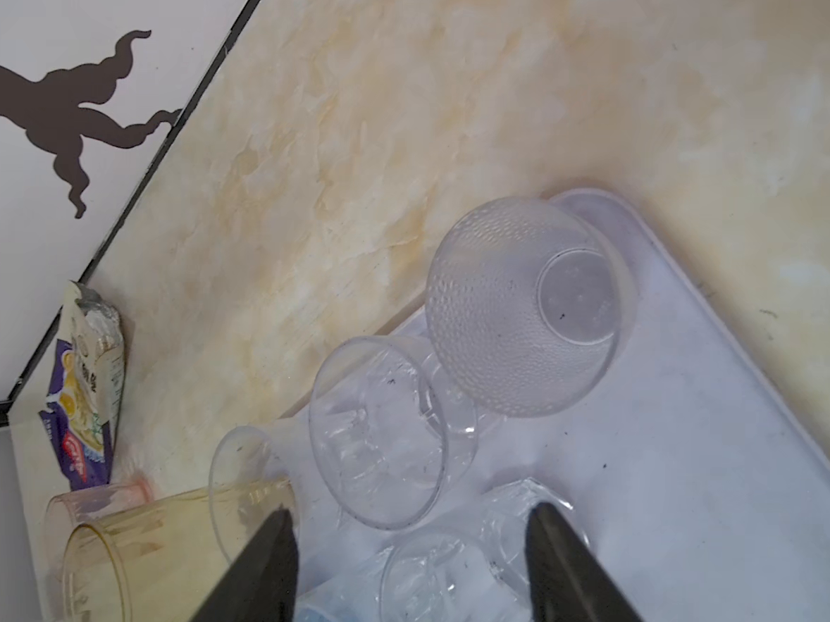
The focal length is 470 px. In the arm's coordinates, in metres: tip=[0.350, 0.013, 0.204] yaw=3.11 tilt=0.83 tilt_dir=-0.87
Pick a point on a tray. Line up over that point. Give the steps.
Tray: pixel (750, 558)
Spot straight below the gripper: (617, 398)
Error right in the picture ≈ 0.052 m
Error up in the picture ≈ -0.061 m
Picture right, in the arm's axes = (cos(yaw), sin(yaw)) = (cos(3.11), sin(3.11)) = (-1.000, 0.032)
Picture up, in the arm's axes = (-sin(yaw), cos(yaw)) = (-0.032, -1.000)
Move = error right × picture right + error up × picture up = 0.052 × (-1.000, 0.032) + (-0.061) × (-0.032, -1.000) = (-0.050, 0.063) m
Goal = tip + move = (0.350, 0.013) + (-0.050, 0.063) = (0.300, 0.076) m
Distance to move = √((-0.050)² + 0.063²) = 0.080 m
Lined up to begin with (within 0.02 m)? 0.080 ≥ 0.02, so no
